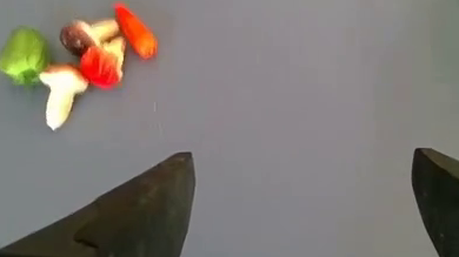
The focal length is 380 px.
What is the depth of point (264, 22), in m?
0.275
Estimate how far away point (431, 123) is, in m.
0.236
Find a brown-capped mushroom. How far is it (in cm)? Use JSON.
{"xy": [81, 35], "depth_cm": 24.2}
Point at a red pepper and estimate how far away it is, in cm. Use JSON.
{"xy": [141, 40], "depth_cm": 24.9}
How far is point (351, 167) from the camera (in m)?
0.223
